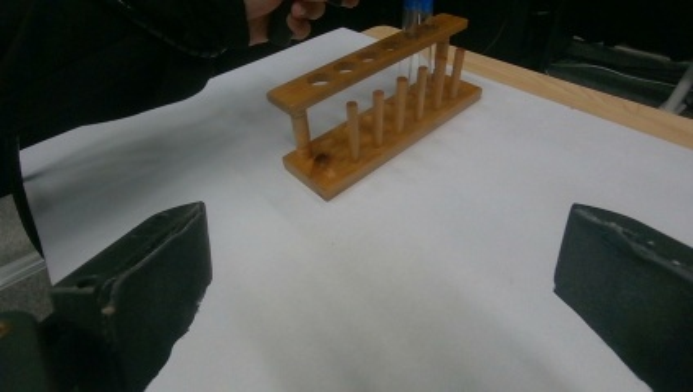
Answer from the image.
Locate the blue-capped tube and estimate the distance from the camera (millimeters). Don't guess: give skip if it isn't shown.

column 417, row 17, 341 millimetres

